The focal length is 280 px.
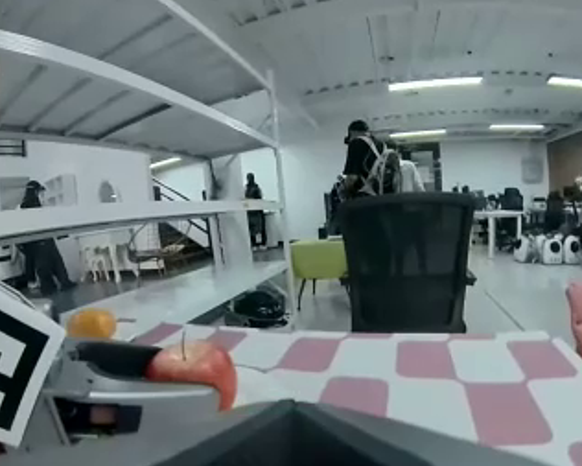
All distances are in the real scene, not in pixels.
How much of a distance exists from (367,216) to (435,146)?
4.87 m

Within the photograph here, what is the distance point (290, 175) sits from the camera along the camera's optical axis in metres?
5.09

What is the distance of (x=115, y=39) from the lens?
1.03 metres

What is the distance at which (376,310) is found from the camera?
1073mm

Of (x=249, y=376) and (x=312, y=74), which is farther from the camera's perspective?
(x=312, y=74)

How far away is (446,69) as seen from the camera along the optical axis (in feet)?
10.92

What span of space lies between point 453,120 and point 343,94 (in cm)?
237.5

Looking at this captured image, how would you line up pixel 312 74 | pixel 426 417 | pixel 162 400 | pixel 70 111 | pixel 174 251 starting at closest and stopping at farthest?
1. pixel 162 400
2. pixel 426 417
3. pixel 70 111
4. pixel 174 251
5. pixel 312 74

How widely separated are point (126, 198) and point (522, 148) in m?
6.89

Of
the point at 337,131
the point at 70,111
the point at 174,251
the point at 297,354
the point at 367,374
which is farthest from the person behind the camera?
the point at 337,131

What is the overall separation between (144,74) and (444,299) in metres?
1.87

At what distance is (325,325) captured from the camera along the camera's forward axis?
7.110ft

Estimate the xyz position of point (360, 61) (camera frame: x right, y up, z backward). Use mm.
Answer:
(841, 2185, -3243)

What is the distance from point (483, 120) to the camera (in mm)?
4505

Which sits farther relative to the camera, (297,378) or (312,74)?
(312,74)

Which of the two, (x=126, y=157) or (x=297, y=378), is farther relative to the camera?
(x=126, y=157)

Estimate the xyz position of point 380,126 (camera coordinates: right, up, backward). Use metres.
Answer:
(1.667, 2.059, -5.057)

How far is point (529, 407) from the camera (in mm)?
159

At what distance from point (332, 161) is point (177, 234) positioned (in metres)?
2.84

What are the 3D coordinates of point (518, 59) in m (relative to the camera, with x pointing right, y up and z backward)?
(2.926, 2.391, -2.783)

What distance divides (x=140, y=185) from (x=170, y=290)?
9.731ft

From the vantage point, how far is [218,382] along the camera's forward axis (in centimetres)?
19.8

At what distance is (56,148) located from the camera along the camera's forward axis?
4.10 m
